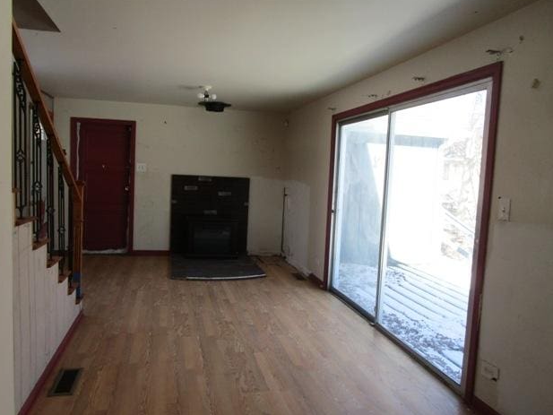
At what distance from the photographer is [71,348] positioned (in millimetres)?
3045

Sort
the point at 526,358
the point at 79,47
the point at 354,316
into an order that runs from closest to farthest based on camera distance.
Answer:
the point at 526,358, the point at 79,47, the point at 354,316

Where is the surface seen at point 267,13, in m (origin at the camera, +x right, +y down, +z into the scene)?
(-0.06, -1.19, 2.54)

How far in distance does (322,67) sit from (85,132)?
4.05 metres

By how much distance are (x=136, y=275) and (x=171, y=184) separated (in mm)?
1725

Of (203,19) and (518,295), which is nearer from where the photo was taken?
(518,295)

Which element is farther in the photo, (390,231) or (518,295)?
(390,231)

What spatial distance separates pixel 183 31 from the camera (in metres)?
2.92

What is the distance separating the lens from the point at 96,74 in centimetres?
440

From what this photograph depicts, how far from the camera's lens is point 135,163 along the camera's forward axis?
6252 mm

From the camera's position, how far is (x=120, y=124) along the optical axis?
20.3ft

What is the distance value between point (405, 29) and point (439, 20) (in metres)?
0.23

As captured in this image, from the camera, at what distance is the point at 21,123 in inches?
88.6

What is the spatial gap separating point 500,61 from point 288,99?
3325mm

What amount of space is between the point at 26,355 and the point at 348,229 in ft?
10.7

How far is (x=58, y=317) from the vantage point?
115 inches

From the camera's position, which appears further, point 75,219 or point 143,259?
point 143,259

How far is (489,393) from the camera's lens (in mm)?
2419

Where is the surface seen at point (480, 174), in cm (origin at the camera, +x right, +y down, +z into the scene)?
(126, -21, 255)

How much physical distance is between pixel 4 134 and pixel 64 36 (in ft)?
8.66

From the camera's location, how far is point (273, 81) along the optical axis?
438 cm

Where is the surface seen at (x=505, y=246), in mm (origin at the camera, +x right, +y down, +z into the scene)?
(1304, 225, 2354)

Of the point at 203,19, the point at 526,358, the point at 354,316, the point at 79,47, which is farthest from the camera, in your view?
the point at 354,316
